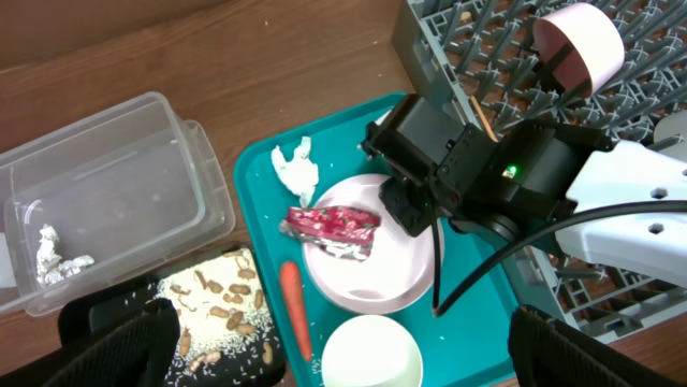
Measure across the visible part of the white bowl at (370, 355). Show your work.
Actual size ~ 11.5 cm
Edges: (323, 350), (420, 350)
Size in the image = 420 - 323 = 97 px
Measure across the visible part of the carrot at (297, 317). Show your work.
Actual size ~ 12.8 cm
Edges: (286, 262), (306, 360)
Size in the image = sqrt((306 - 286)**2 + (360 - 262)**2) = 100 px
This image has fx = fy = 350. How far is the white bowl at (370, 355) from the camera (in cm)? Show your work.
Depth = focal length * actual size / size in the image = 350 * 11.5 / 97 = 41.5 cm
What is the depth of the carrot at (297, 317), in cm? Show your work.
Depth = focal length * actual size / size in the image = 350 * 12.8 / 100 = 44.8 cm
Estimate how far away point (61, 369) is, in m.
0.059
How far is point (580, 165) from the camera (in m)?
0.217
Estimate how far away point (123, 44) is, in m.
0.568
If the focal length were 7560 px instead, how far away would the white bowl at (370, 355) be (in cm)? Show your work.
Depth = focal length * actual size / size in the image = 7560 * 11.5 / 97 = 896.3 cm
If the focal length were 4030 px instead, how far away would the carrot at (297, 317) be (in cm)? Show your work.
Depth = focal length * actual size / size in the image = 4030 * 12.8 / 100 = 515.8 cm
